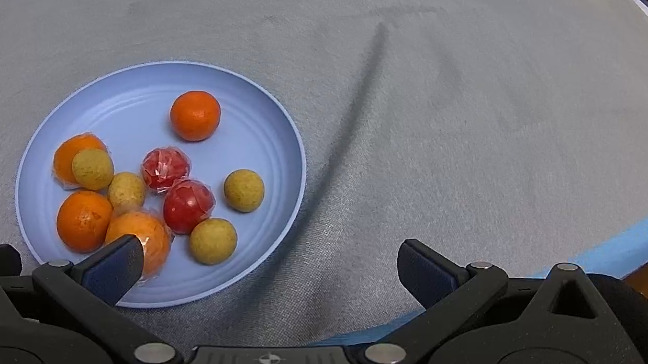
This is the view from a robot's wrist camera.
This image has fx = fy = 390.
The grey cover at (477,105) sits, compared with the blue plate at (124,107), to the right in the photo.
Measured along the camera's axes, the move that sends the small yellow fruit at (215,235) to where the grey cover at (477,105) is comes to 22.5 cm to the right, 9.0 cm up and 11.2 cm forward.
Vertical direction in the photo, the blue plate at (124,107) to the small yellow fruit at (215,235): down.
